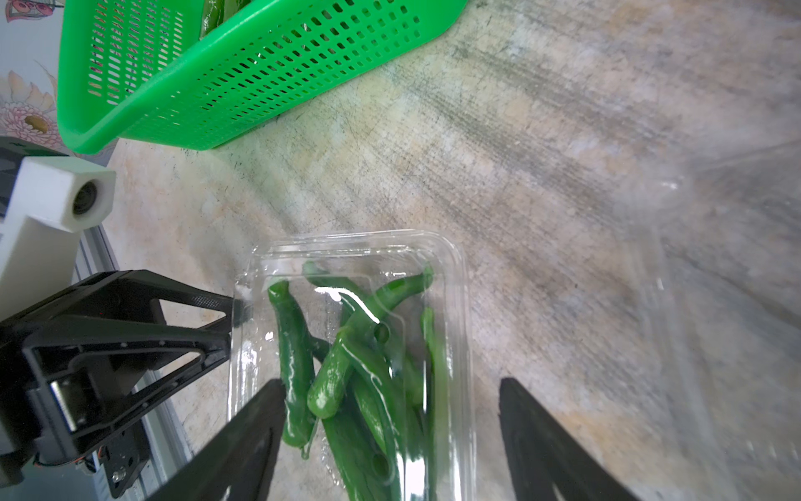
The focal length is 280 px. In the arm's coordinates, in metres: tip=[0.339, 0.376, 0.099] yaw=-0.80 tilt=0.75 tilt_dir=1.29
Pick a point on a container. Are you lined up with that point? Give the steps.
Container: pixel (385, 246)
Where the gripper would land if lowered straight down: (451, 352)
Gap right in the image ≈ -0.045 m
Gap up in the image ≈ 0.064 m
Image right, in the arm's axes = (cos(yaw), sin(yaw)) = (cos(-0.80), sin(-0.80)) = (0.697, -0.717)
Image up, in the arm's axes = (-sin(yaw), cos(yaw)) = (0.717, 0.697)
Move = gap right · image right + gap up · image up = -0.045 · (0.697, -0.717) + 0.064 · (0.717, 0.697) = (0.015, 0.077) m
New position = tip + move = (0.339, 0.376) + (0.015, 0.077) = (0.354, 0.453) m
Distance to move = √(0.015² + 0.077²) = 0.078 m
Lined up (within 0.02 m)? 0.078 ≥ 0.02, so no
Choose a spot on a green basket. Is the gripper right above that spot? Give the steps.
Green basket: pixel (151, 84)
Where the gripper would land if lowered straight down: (451, 352)
Gap right in the image ≈ -0.153 m
Gap up in the image ≈ 0.147 m
Image right, in the arm's axes = (cos(yaw), sin(yaw)) = (cos(-0.80), sin(-0.80)) = (0.697, -0.717)
Image up, in the arm's axes = (-sin(yaw), cos(yaw)) = (0.717, 0.697)
Move = gap right · image right + gap up · image up = -0.153 · (0.697, -0.717) + 0.147 · (0.717, 0.697) = (-0.001, 0.212) m
New position = tip + move = (0.339, 0.376) + (-0.001, 0.212) = (0.338, 0.588) m
Distance to move = √((-0.001)² + 0.212²) = 0.212 m
Lined up (within 0.02 m)? 0.212 ≥ 0.02, so no
